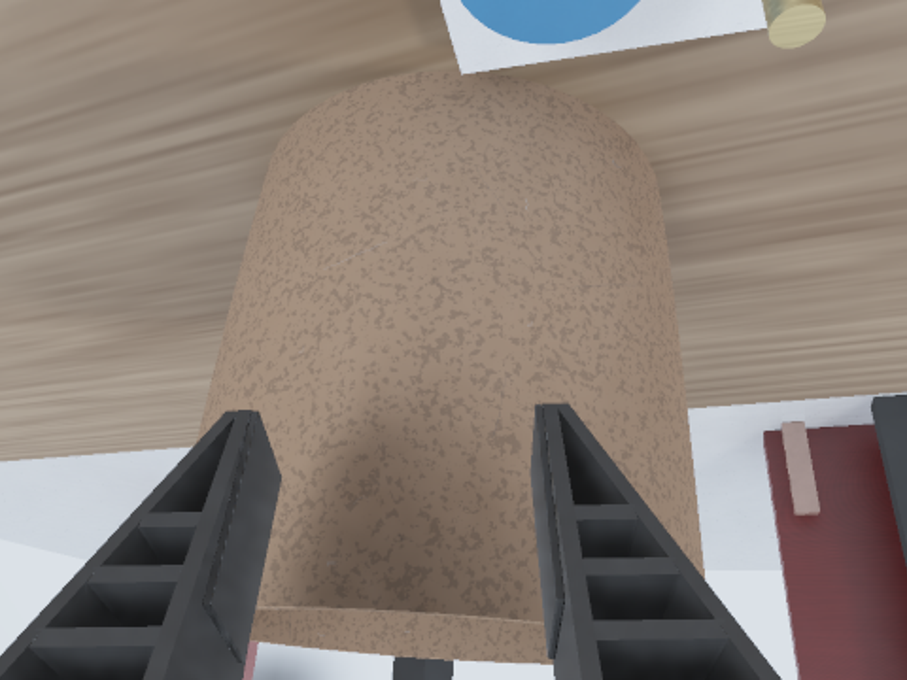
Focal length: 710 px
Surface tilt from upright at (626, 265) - 1 deg
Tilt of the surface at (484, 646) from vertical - 0 deg
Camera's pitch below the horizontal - 27 deg
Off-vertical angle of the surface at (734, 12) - 90 deg
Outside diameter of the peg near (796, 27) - 0.7 centimeters
